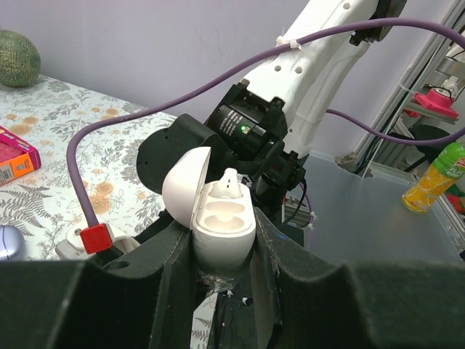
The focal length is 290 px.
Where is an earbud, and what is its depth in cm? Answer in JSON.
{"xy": [227, 188], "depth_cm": 13.1}
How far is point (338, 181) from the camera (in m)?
0.74
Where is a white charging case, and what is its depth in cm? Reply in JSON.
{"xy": [220, 221], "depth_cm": 10.7}
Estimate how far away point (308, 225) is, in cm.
57.3
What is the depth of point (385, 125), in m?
0.71
